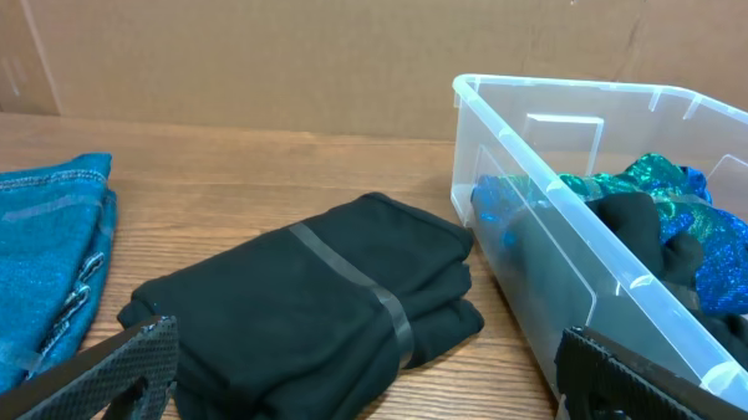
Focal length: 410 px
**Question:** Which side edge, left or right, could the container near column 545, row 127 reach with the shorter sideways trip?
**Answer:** Right.

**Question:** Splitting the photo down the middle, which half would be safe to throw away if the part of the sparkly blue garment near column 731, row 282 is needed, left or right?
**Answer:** Left.

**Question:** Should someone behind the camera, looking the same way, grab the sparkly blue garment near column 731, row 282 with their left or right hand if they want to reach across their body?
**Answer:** Left.

